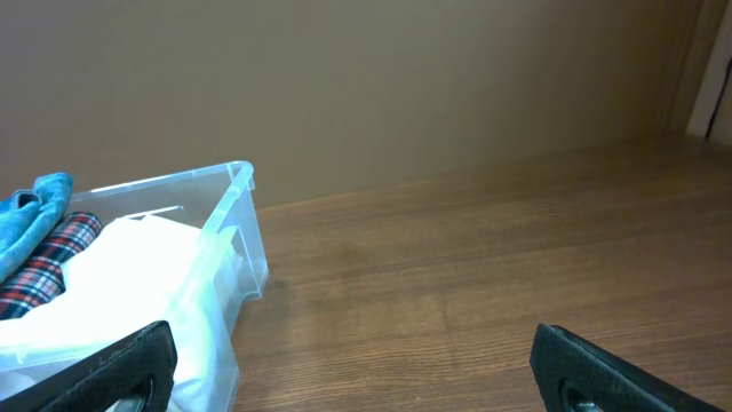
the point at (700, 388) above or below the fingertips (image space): Below.
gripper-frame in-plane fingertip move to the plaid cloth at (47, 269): Left by 0.284 metres; down by 0.119 metres.
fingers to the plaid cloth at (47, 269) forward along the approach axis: 0.202 metres.
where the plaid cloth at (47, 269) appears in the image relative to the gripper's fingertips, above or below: Above.
